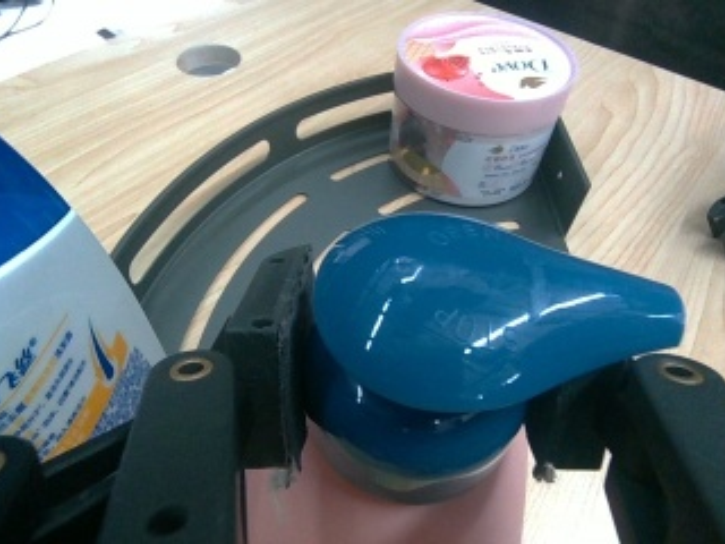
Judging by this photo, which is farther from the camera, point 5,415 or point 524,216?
point 524,216

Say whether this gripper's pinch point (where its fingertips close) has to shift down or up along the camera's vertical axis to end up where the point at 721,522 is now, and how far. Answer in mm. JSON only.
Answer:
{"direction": "down", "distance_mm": 17}

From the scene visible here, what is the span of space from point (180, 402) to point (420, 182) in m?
0.238

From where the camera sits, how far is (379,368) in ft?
0.235

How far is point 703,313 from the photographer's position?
249mm

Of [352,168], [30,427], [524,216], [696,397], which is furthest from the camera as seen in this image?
[352,168]

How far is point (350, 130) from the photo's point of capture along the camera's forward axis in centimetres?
32.1

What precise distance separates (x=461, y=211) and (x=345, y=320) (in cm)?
22.5

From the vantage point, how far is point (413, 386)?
0.232 feet

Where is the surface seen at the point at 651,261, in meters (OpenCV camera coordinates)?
(0.160, -0.006, 0.271)

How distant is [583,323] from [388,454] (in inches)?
1.43

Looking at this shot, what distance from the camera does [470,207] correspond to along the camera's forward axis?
0.289m

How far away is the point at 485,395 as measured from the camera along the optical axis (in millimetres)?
70

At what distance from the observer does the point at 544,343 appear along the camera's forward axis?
72 millimetres

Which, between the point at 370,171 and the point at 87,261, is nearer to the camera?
the point at 87,261

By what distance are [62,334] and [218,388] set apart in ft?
0.136

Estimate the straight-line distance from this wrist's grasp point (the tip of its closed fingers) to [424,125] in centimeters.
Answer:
16.9

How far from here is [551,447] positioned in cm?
8.2

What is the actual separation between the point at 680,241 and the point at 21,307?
0.314 m

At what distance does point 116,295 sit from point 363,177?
0.678 ft

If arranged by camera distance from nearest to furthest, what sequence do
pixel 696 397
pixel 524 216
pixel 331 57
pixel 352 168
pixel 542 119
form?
pixel 696 397 < pixel 542 119 < pixel 524 216 < pixel 352 168 < pixel 331 57

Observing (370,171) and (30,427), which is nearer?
(30,427)

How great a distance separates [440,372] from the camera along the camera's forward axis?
0.070 m

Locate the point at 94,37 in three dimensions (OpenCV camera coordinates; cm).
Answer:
(-89.5, -78.3, 162.5)

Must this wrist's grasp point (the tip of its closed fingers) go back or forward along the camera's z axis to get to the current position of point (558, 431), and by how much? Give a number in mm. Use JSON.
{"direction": "back", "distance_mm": 33}

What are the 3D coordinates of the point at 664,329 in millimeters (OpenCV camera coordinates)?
(45, 9, 73)

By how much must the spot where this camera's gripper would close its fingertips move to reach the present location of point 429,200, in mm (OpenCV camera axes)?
(30, -50, 177)
